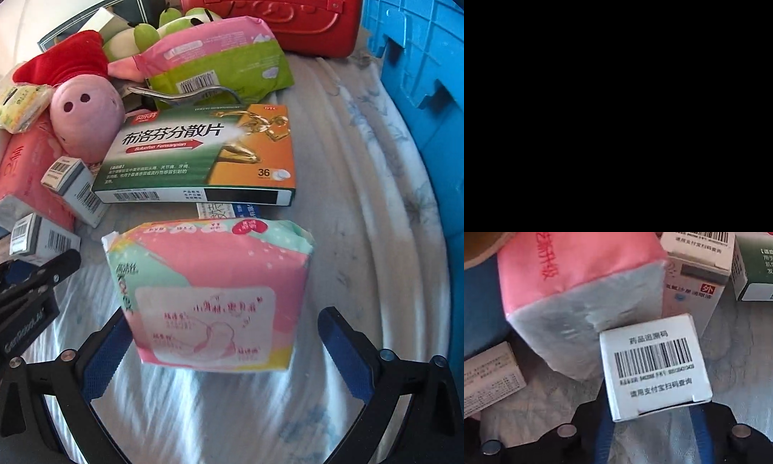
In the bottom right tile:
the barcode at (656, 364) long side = 0.8 in
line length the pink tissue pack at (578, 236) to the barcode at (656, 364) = 1.6 in
